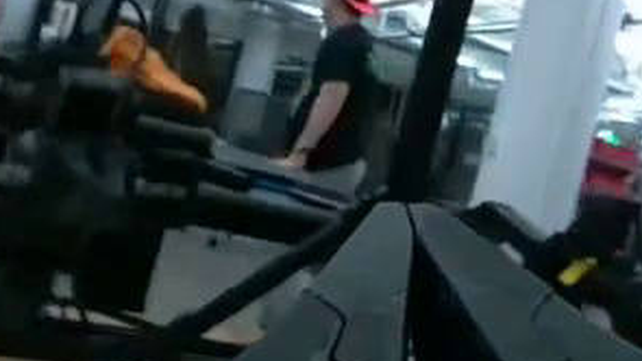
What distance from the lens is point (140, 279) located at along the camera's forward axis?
3.540ft

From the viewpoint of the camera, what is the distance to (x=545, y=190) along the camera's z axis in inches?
170.09

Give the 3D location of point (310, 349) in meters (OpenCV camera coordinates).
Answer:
(-0.001, 0.015, 0.064)

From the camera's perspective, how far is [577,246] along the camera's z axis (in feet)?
2.904

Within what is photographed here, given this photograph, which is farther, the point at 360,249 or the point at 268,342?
the point at 360,249

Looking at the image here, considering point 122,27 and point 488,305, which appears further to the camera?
point 122,27

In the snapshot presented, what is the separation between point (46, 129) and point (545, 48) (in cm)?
420.6

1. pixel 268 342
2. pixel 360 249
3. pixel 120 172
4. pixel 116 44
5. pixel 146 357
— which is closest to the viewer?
pixel 268 342

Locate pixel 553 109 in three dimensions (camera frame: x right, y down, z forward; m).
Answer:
(1.450, -0.442, 4.316)

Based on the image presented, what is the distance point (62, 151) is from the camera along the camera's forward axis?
20.37 inches

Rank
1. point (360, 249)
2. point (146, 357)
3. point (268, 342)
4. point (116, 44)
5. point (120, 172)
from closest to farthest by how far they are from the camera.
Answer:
point (268, 342), point (360, 249), point (120, 172), point (146, 357), point (116, 44)

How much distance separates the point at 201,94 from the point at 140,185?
57.8 cm

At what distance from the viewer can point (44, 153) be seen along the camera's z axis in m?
0.510

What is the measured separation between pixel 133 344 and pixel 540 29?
13.519ft

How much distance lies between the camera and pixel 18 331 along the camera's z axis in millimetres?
688

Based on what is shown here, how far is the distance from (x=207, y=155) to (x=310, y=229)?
202 millimetres

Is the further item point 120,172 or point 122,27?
point 122,27

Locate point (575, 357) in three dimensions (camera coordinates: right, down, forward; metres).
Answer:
(0.022, 0.015, 0.062)

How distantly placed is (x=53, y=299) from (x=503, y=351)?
70.6 cm

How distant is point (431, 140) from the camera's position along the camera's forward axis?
772 mm

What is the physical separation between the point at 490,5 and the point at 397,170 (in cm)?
484.7

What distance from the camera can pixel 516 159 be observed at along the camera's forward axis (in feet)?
14.409

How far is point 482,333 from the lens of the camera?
69mm
